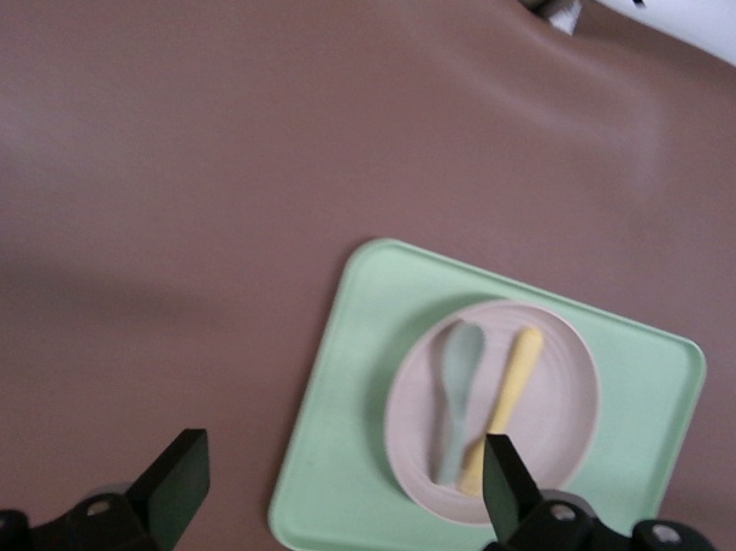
Input: Can you tell how far pixel (275, 523) is from the camera? Reply in plain English.
Output: Its depth is about 36.9 cm.
Input: Pixel (390, 327) is how far from the camera? Reply in plain English.
Output: Approximately 37.7 cm.
Input: So is pixel (604, 31) further from the camera than 30 cm, would you say? Answer yes or no.
Output: Yes.
Input: In this picture, how far from the camera is pixel (336, 47)? Reply in plain English.
Output: Around 34.8 cm.
Input: How much distance separates the camera from pixel (89, 120)? Reply in plain English.
Output: It's about 31.5 cm away.
Input: Depth reading at pixel (215, 102)? Reply in plain English.
Output: It's roughly 33.3 cm from the lens.
Input: Report the depth value at pixel (84, 125). Reply in plain English.
Output: It's 31.5 cm away.
